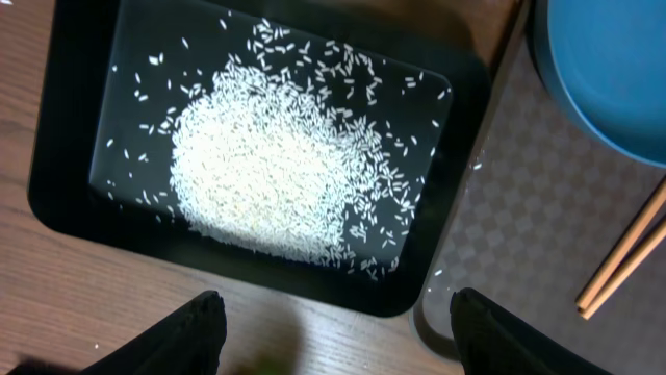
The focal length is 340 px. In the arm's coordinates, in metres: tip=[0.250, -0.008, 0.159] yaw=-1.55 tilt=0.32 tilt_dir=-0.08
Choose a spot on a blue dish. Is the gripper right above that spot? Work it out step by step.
Blue dish: at (599, 36)
Going straight down, the gripper lands at: (326, 201)
Offset right in the image ≈ 0.199 m
Offset up in the image ≈ 0.125 m
Image right, in the arm's axes = (cos(yaw), sin(yaw)) = (cos(-1.55), sin(-1.55)) = (0.021, -1.000)
Image up, in the arm's axes = (-sin(yaw), cos(yaw)) = (1.000, 0.021)
Move = offset right × image right + offset up × image up = 0.199 × (0.021, -1.000) + 0.125 × (1.000, 0.021) = (0.129, -0.196) m
New position = tip + move = (0.250, -0.008) + (0.129, -0.196) = (0.379, -0.204) m
Distance to move = √(0.129² + (-0.196)²) = 0.235 m
Lined up (within 0.02 m)? 0.235 ≥ 0.02, so no
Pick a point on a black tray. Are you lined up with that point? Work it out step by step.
Black tray: at (73, 208)
Going straight down, the gripper lands at: (326, 201)
Offset right in the image ≈ -0.185 m
Offset up in the image ≈ -0.004 m
Image right, in the arm's axes = (cos(yaw), sin(yaw)) = (cos(-1.55), sin(-1.55)) = (0.021, -1.000)
Image up, in the arm's axes = (-sin(yaw), cos(yaw)) = (1.000, 0.021)
Move = offset right × image right + offset up × image up = -0.185 × (0.021, -1.000) + (-0.004) × (1.000, 0.021) = (-0.008, 0.185) m
New position = tip + move = (0.250, -0.008) + (-0.008, 0.185) = (0.242, 0.177) m
Distance to move = √((-0.008)² + 0.185²) = 0.185 m
Lined up (within 0.02 m)? 0.185 ≥ 0.02, so no
